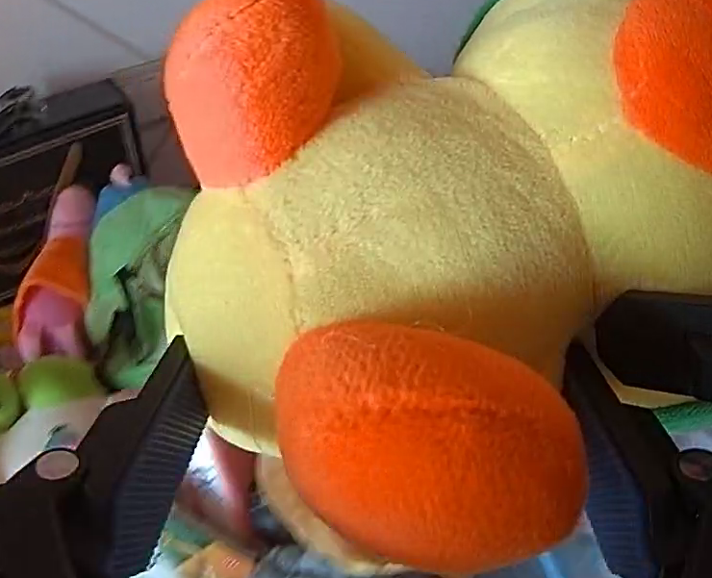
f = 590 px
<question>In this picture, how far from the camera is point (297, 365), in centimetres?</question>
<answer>8.7</answer>
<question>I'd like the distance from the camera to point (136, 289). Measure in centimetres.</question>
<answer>42.8</answer>
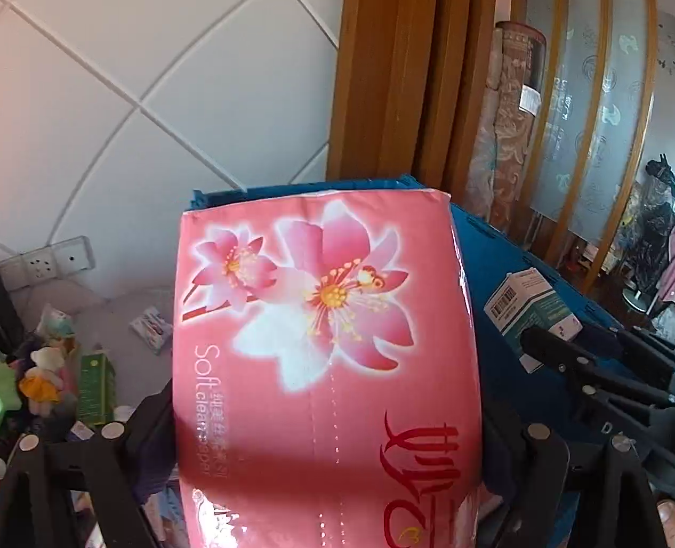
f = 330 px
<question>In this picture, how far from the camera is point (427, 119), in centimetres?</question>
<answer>77.7</answer>
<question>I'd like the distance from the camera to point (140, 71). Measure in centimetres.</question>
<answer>45.7</answer>
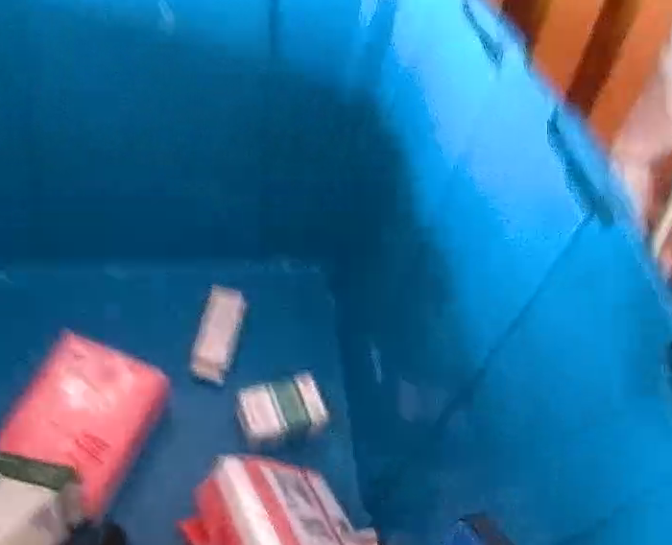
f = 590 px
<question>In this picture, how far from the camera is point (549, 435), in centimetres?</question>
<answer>24.2</answer>
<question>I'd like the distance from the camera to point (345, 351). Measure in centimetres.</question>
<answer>48.8</answer>
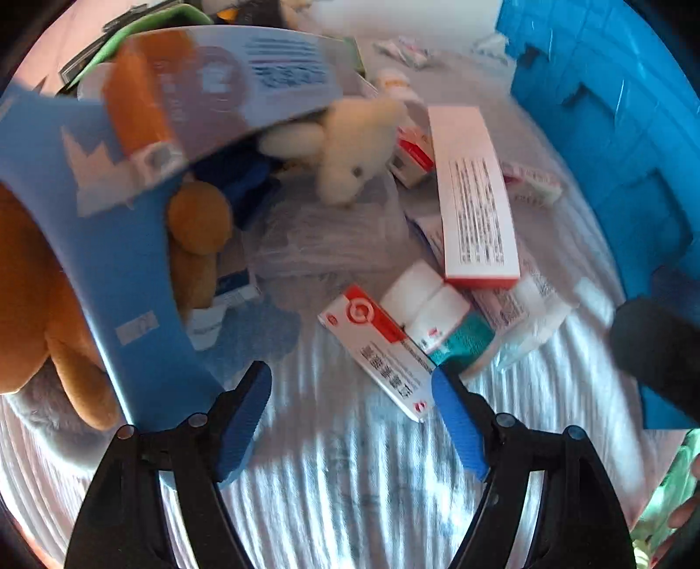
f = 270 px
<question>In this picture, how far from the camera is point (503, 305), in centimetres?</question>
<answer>11.6</answer>
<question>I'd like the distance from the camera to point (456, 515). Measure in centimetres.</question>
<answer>9.4</answer>
